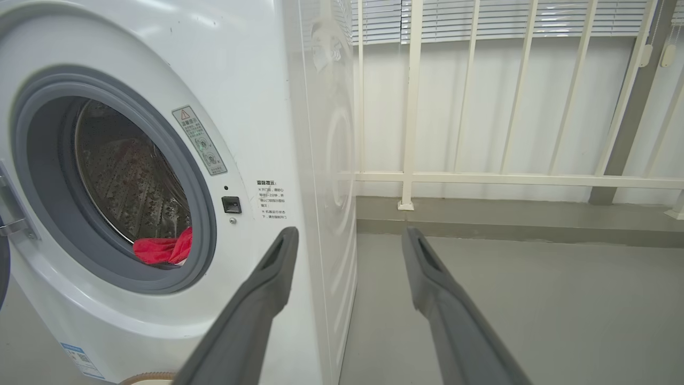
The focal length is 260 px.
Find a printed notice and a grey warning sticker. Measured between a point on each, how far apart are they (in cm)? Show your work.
Printed notice: pixel (271, 193), depth ≈ 29.1 cm
Grey warning sticker: pixel (184, 114), depth ≈ 29.0 cm
Offset across the image ≈ 13.3 cm
Depth offset = 29.1 − 29.0 = 0.1 cm
Straight-line distance = √(offset across the image² + depth offset²) = √(13.3² + 0.1²) = 13.3 cm
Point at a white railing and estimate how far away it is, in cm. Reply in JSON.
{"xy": [552, 179], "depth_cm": 111.3}
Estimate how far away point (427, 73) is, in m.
1.149
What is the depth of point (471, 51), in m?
1.006
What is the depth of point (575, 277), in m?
0.878
